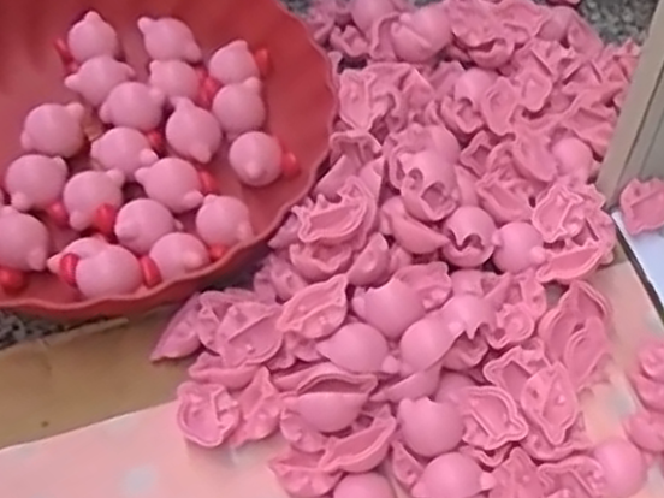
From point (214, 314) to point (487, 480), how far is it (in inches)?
5.93

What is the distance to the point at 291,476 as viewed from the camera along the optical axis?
1.235 feet

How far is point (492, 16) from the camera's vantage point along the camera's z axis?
54.1 centimetres

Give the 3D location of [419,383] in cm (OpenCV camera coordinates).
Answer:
(3.9, 6.1, 38.1)

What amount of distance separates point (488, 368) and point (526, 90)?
199 millimetres

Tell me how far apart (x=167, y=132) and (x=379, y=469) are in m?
0.227

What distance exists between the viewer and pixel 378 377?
1.261 feet

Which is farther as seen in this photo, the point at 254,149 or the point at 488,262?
the point at 254,149

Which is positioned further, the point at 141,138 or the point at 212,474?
the point at 141,138

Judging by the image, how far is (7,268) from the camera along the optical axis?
0.457 meters

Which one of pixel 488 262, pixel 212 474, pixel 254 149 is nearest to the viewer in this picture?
pixel 212 474

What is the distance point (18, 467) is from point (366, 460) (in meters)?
0.157

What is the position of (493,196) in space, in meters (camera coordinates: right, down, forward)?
(0.086, -0.027, 0.451)

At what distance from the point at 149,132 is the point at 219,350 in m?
0.155

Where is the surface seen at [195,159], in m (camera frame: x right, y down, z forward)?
(-0.072, -0.047, 0.495)

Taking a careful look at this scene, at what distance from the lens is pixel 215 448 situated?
399 millimetres

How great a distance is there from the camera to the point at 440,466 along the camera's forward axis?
14.57 inches

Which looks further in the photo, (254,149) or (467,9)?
(467,9)

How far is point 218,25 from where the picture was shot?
0.545m

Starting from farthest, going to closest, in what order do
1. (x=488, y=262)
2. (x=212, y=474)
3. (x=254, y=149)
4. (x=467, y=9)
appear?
(x=467, y=9) → (x=254, y=149) → (x=488, y=262) → (x=212, y=474)

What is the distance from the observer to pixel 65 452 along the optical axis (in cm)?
40.5

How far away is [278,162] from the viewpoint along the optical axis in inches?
19.21

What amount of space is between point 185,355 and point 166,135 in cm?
13.5
